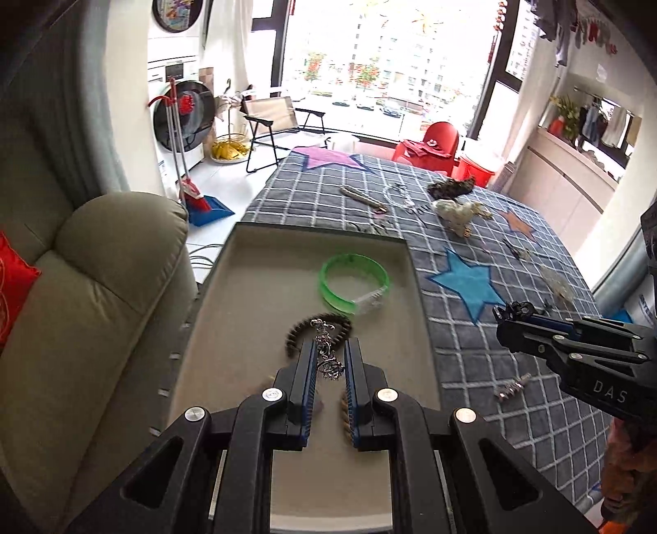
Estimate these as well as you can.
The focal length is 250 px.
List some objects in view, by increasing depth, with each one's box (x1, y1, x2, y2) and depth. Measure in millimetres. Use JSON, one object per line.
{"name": "dark beaded bracelet", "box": [285, 313, 352, 358], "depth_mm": 234}
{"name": "green plastic bracelet", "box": [319, 254, 390, 315], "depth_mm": 249}
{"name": "beige tray", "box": [170, 223, 439, 532], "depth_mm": 263}
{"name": "blue dustpan", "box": [188, 196, 234, 227], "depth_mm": 1128}
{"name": "beige folding chair", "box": [243, 96, 328, 173], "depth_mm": 1393}
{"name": "red plastic chair", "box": [392, 122, 459, 176], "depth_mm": 1492}

